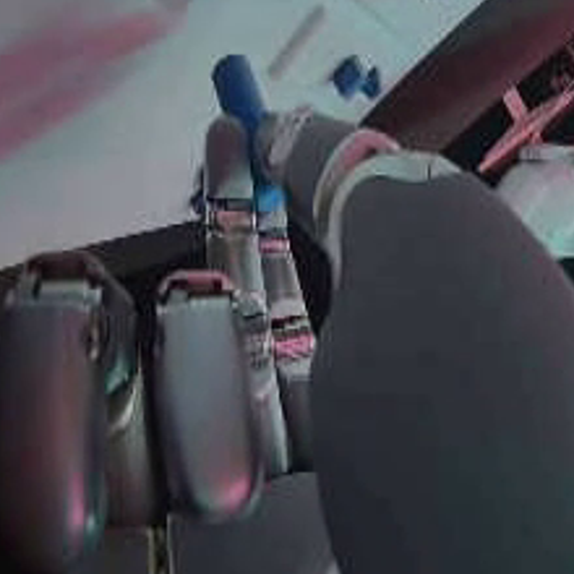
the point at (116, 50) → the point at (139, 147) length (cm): 7
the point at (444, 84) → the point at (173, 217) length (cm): 35
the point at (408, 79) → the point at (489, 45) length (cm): 14
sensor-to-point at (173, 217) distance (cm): 31
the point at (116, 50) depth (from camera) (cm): 14
